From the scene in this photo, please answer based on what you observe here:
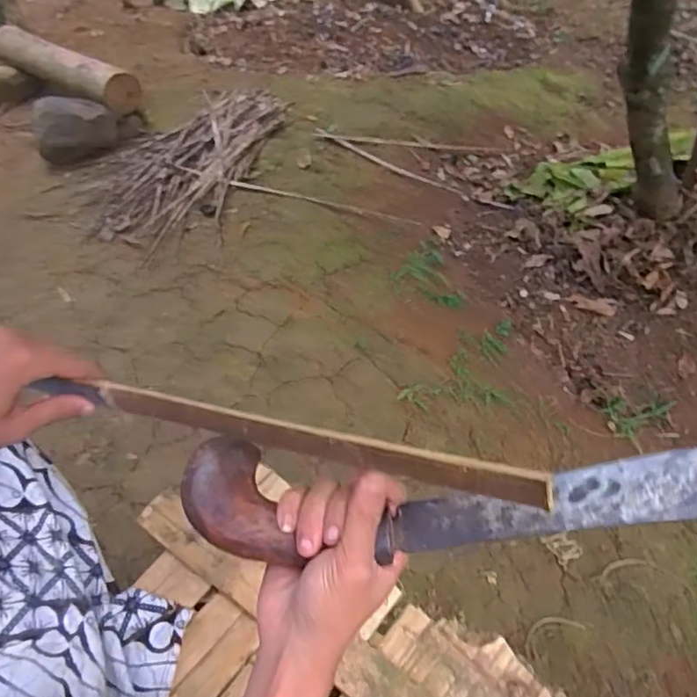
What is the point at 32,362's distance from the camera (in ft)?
1.230

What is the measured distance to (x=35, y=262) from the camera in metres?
1.835

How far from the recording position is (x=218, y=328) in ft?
5.008

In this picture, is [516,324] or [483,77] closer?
[516,324]

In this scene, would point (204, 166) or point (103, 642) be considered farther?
point (204, 166)

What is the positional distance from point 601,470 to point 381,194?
5.752 ft

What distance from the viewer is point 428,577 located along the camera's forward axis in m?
1.034

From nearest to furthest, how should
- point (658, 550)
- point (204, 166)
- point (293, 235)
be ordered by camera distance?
point (658, 550) → point (293, 235) → point (204, 166)

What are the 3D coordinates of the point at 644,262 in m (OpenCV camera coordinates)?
(0.810, -0.236, 1.503)

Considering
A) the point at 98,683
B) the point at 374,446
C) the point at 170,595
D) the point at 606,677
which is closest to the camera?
the point at 374,446

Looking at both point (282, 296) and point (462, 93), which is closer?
point (282, 296)

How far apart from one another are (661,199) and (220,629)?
1576 mm

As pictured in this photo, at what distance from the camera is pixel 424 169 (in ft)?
7.210

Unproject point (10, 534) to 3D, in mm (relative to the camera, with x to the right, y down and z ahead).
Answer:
(-300, 166, 516)

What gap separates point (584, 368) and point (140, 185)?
62.41 inches

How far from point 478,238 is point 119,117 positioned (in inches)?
59.65

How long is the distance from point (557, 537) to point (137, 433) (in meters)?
0.927

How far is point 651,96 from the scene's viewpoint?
128.0 centimetres

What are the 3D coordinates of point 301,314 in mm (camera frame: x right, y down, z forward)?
(-123, -94, 1541)

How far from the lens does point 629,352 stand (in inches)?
56.00

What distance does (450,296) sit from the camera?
5.280 ft

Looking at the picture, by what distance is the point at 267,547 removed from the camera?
332mm

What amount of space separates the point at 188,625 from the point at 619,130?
2471 mm
